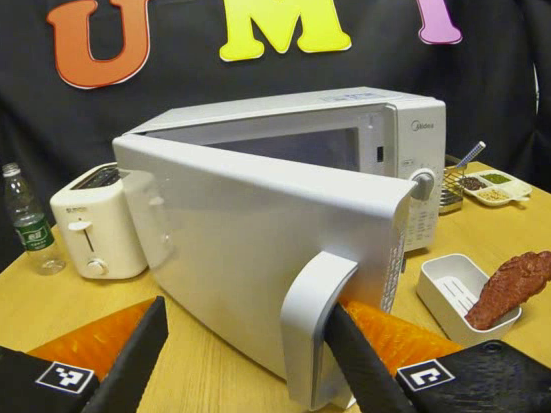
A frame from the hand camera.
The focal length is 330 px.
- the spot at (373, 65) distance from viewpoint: 75.3cm.
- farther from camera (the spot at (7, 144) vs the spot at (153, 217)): The spot at (7, 144).
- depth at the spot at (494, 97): 77.6cm.
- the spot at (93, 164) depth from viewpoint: 70.7cm.
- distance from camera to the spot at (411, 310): 33.4cm.
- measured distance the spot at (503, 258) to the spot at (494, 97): 70.2cm.
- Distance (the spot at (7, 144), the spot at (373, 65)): 103.0cm.
